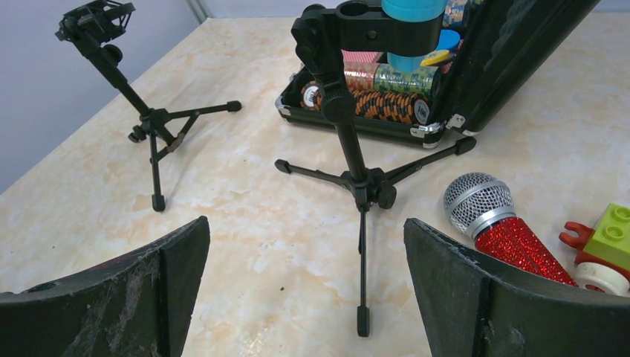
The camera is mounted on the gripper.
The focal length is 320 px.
Distance from the fingertips to the tripod leg near <158, 198>: 31.7 cm.
Distance from the fingertips to the red mic near <478, 197>: 15.4 cm.
Distance from the fingertips to the black tripod stand near <88, 29>: 36.3 cm.
Distance from the fingertips to the multicoloured toy-brick car near <600, 242>: 19.1 cm.
